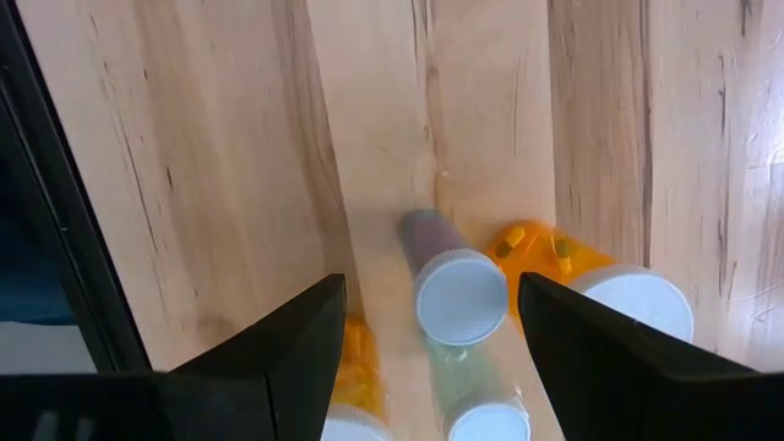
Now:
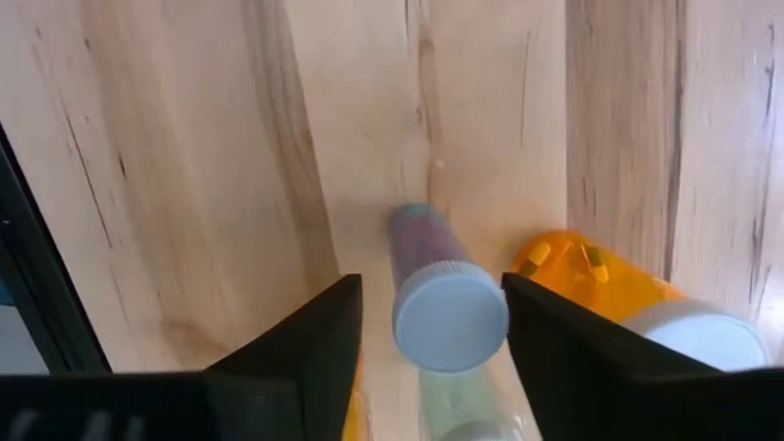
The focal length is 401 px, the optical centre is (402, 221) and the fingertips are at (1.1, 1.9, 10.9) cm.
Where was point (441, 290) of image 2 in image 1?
[451, 272]
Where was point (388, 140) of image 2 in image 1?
[400, 153]
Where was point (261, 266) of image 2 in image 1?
[287, 265]
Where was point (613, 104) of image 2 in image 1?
[592, 122]
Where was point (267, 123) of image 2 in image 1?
[296, 139]
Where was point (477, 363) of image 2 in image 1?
[483, 333]
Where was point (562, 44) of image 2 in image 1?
[547, 71]
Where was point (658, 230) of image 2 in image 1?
[636, 231]
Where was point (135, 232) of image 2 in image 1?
[177, 234]
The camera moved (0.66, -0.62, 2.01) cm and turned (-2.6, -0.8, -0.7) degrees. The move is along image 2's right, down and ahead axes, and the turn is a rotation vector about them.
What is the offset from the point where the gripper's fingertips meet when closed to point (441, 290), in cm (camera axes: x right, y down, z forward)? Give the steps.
Same point in image 1: (451, 272)
Lens distortion: small
Corrected for the turn = (451, 272) rotated by (2.6, 0.8, 0.7) degrees = (456, 254)
Parallax in y = 254 - 290 = -36 px
Pixels from centre = 254 - 221 = 33 px
Depth = (focal length * move down - pixels from centre * move ahead) / parallax = (401 * (-0.62) - 33 * 2.01) / (-36) = (-248.62 - 66.33) / (-36) = -314.95 / (-36) = 8.7 cm
Right of the camera = (x - centre x) * depth / focal length = (441 - 402) * 8.7 / 401 = 0.8 cm
Down from the camera = (y - centre y) * depth / focal length = (290 - 221) * 8.7 / 401 = 1.5 cm
From the fingertips = (right, down, depth) - fingertips = (0.8, 1.5, 8.7) - (1.1, 1.9, 10.9) = (-0.3, -0.4, -2.2) cm
Is that point where the fingertips would close? maybe
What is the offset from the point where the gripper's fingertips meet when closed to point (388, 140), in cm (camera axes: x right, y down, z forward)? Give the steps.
Same point in image 1: (400, 153)
Lens distortion: small
Corrected for the turn = (400, 153) rotated by (2.6, 0.8, 0.7) degrees = (407, 134)
Parallax in x = 407 - 388 = 19 px
Pixels from centre = 407 - 402 = 5 px
Depth = (focal length * move right - pixels from centre * move ahead) / parallax = (401 * 0.66 - 5 * 2.01) / 19 = (264.66 - 10.05) / 19 = 254.61 / 19 = 13.4 cm
Right of the camera = (x - centre x) * depth / focal length = (388 - 402) * 13.4 / 401 = -0.5 cm
Down from the camera = (y - centre y) * depth / focal length = (140 - 221) * 13.4 / 401 = -2.7 cm
From the fingertips = (right, down, depth) - fingertips = (-0.5, -2.7, 13.4) - (1.1, 1.9, 10.9) = (-1.6, -4.6, 2.5) cm
Is that point where the fingertips would close? no
